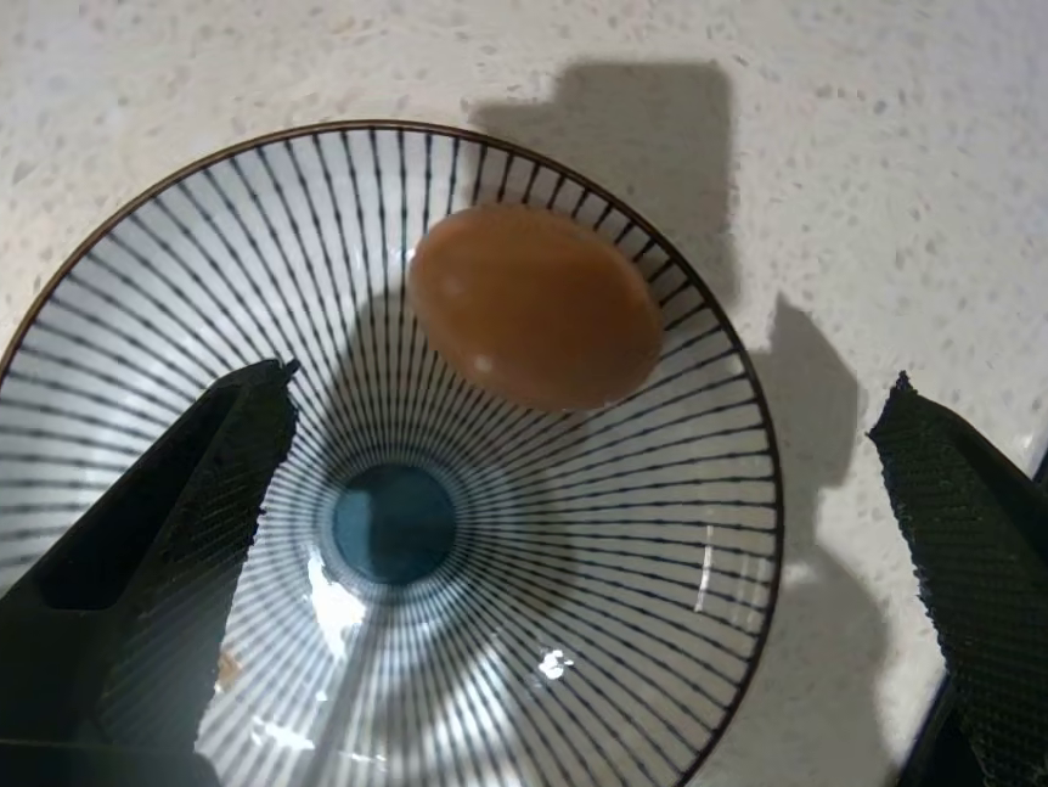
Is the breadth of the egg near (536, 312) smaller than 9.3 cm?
yep
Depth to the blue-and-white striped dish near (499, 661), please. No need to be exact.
approximately 20 cm
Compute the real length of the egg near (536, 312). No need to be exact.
approximately 6 cm
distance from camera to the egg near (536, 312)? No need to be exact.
approximately 17 cm
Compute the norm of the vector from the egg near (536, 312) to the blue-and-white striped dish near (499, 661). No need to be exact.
approximately 9 cm
